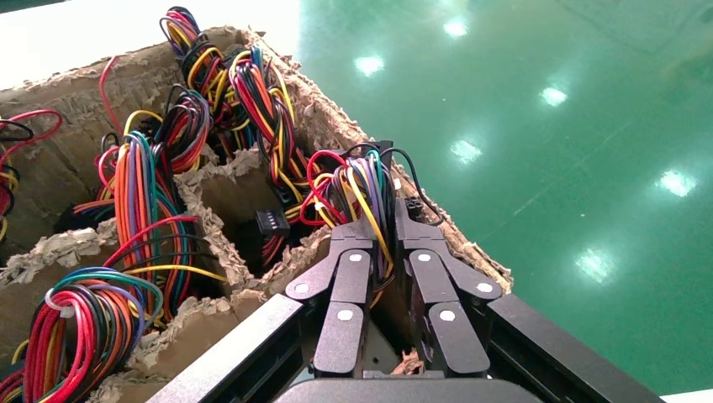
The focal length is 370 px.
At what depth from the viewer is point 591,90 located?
5.685 feet

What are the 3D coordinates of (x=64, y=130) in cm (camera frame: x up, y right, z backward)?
(4.6, -17.9, -22.1)

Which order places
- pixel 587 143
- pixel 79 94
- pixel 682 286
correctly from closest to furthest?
pixel 79 94
pixel 682 286
pixel 587 143

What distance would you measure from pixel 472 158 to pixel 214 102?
1.381 meters

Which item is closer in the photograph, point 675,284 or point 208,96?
point 208,96

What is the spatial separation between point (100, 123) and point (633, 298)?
4.798ft

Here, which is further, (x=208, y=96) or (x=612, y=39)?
(x=612, y=39)

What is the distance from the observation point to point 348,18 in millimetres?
2010

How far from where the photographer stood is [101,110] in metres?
0.228

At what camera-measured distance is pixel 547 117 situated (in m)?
1.628

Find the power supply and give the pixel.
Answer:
(356,189)

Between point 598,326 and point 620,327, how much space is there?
6.8cm

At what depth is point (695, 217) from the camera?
4.436ft

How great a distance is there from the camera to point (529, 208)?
53.51 inches

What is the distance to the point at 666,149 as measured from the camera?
5.029 feet

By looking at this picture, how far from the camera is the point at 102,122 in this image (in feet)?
0.757

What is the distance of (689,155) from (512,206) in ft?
2.800

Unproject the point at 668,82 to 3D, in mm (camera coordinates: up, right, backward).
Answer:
(601, 1509, -1772)
